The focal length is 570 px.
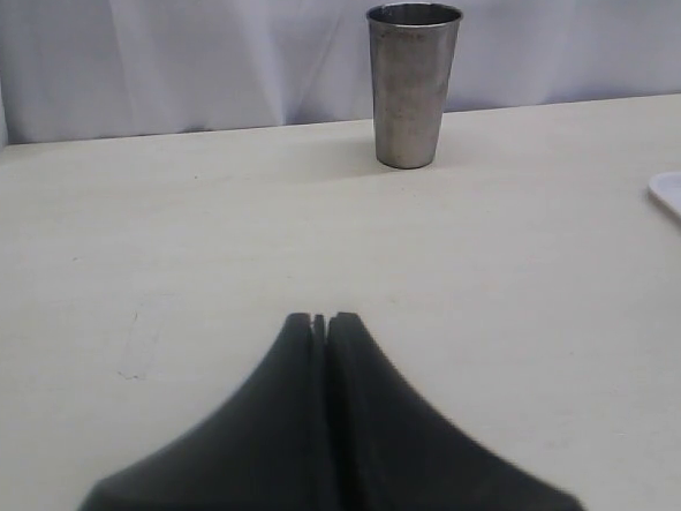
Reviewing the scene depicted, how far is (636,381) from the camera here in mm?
347

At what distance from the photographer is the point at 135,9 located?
0.569 meters

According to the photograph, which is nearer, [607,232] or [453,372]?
[453,372]

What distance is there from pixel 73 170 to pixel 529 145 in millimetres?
483

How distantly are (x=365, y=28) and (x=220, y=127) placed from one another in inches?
7.92

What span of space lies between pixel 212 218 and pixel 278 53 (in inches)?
9.00

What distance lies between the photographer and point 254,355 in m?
0.366

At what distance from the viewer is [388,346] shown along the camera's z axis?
37.0cm

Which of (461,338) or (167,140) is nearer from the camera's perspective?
(461,338)

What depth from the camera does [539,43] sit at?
2.184 feet

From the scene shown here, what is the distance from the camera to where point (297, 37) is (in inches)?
24.21

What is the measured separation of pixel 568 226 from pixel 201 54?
413 mm

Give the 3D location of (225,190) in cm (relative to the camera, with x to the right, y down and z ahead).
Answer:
(-11.2, -6.3, 54.5)

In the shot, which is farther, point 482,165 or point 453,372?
point 482,165

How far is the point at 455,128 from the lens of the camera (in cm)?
65.3

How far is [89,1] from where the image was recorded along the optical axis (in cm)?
55.9

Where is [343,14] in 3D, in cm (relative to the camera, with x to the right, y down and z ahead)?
(0.4, -26.2, 60.8)
